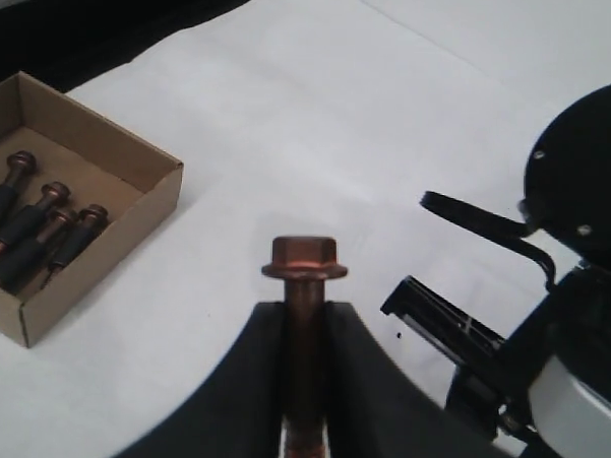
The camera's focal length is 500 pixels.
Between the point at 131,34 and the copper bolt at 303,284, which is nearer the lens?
That would be the copper bolt at 303,284.

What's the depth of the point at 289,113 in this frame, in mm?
About 517 millimeters from the camera.

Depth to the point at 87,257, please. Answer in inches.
It's 11.9 inches away.

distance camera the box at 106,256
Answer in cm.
Maybe 32.4 centimeters.

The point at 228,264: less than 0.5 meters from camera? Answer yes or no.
yes

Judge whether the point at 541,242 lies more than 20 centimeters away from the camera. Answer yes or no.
yes

